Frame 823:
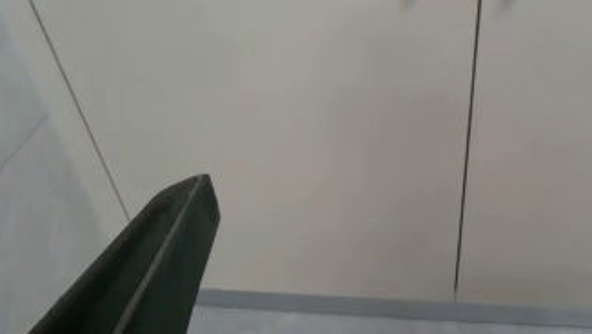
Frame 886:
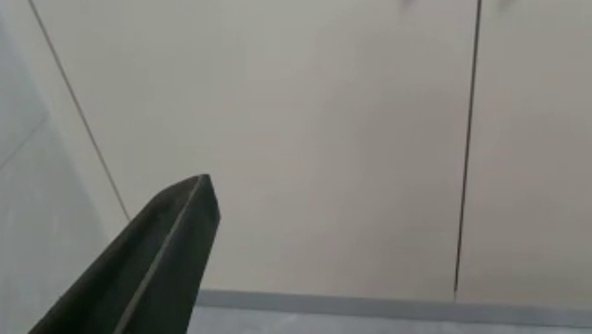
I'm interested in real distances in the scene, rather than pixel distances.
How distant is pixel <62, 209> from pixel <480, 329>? The distance is about 55.5 cm.
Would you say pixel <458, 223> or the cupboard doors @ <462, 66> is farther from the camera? Pixel <458, 223>, by depth.
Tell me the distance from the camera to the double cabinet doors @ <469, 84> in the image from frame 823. Approximately 51.9 cm.
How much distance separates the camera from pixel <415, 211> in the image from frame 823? Roughly 63.3 cm from the viewpoint.
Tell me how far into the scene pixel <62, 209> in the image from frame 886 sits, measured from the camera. It's roughly 66.6 cm from the lens.
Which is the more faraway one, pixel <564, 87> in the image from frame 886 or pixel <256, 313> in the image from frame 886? Looks like pixel <256, 313> in the image from frame 886.
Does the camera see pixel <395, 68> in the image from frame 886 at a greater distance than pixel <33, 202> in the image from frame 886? No.
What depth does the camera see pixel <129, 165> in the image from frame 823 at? About 67.4 cm.
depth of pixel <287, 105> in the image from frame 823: That's 57.9 cm.
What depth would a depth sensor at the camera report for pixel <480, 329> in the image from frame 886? 79.5 cm or so.
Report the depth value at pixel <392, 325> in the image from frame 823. Maybe 82.2 cm.
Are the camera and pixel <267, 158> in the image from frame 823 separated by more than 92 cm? No.
